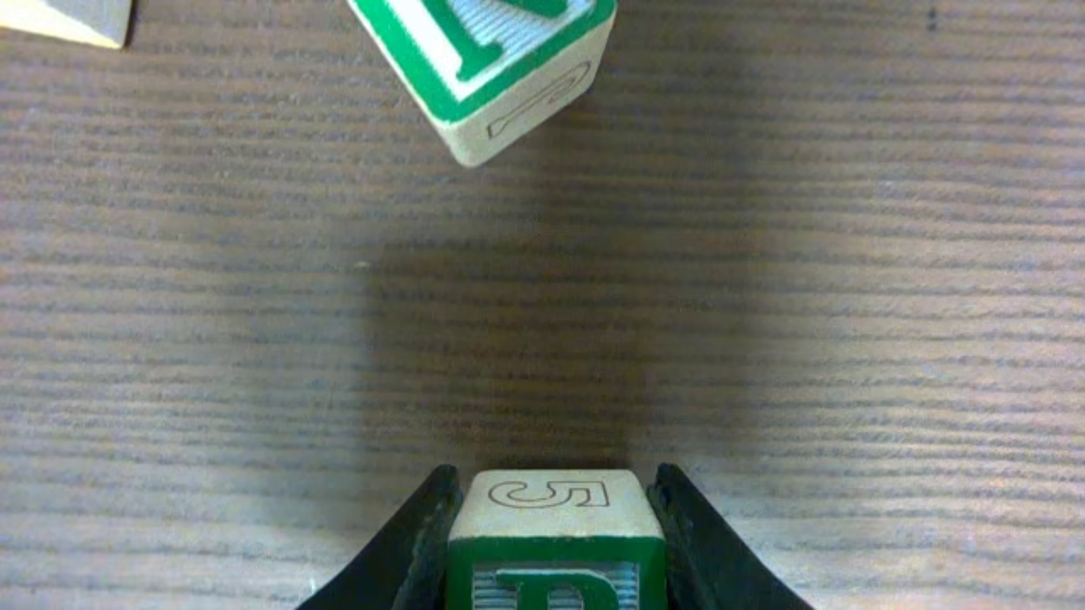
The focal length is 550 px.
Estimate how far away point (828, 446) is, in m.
0.108
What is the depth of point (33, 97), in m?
0.099
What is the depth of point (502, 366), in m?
0.105
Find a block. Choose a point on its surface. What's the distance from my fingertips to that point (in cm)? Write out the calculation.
Where the fingertips would meet: at (540, 500), depth: about 9.5 cm
Block: at (555, 539), depth: about 7.2 cm
Ahead = object depth - fingertip depth = 7.2 - 9.5 = -2.3 cm
Right of the fingertips: about 0.2 cm
Down from the fingertips: about -0.3 cm
Total distance = sqrt(ahead^2 + right^2 + down^2) = sqrt((-2.3)^2 + 0.2^2 + (-0.3)^2) = 2.3 cm
